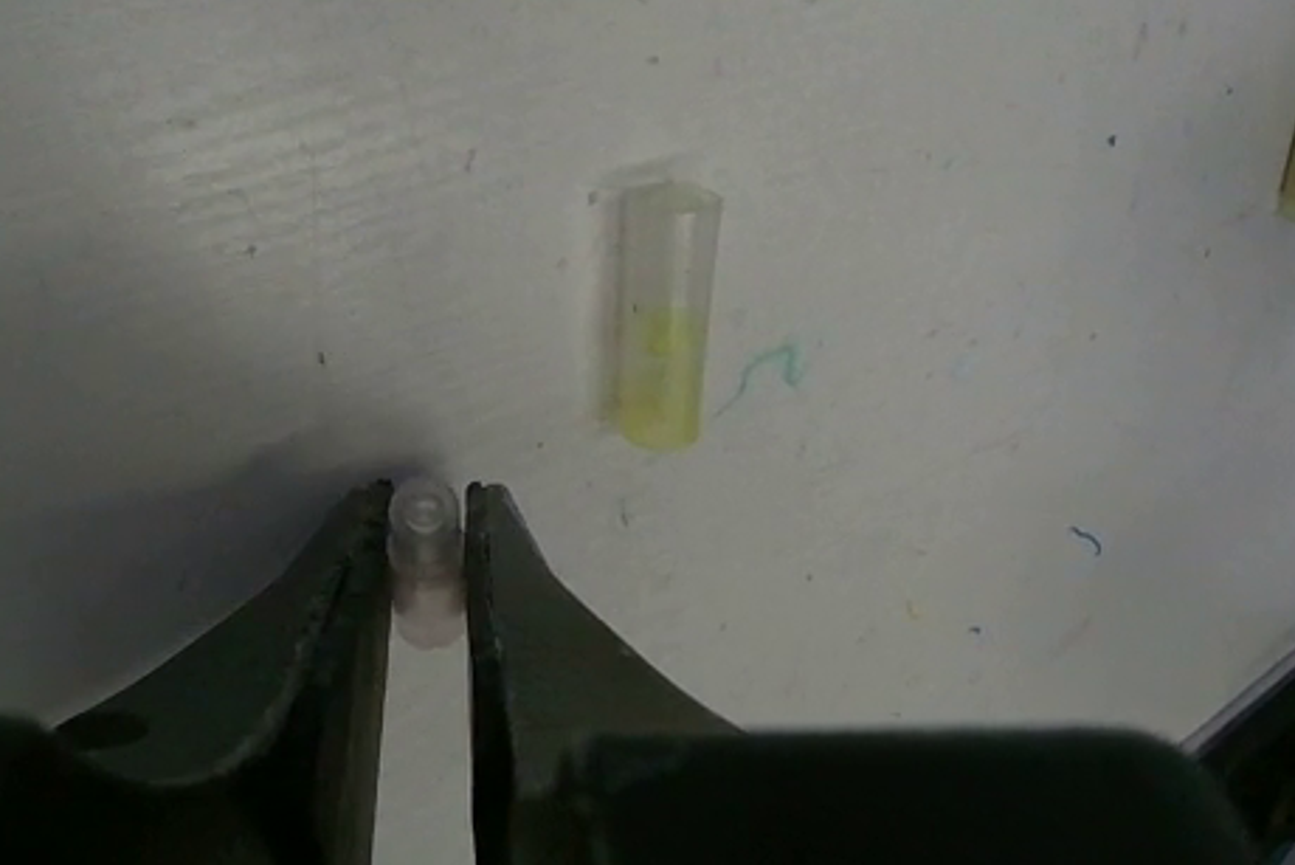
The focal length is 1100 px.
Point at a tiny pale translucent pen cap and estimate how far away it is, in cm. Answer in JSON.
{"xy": [420, 539], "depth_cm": 14.2}
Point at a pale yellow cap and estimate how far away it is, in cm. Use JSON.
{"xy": [662, 314], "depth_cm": 16.5}
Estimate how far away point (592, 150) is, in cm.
15.1
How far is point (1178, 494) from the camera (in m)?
0.307
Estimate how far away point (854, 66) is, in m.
0.174
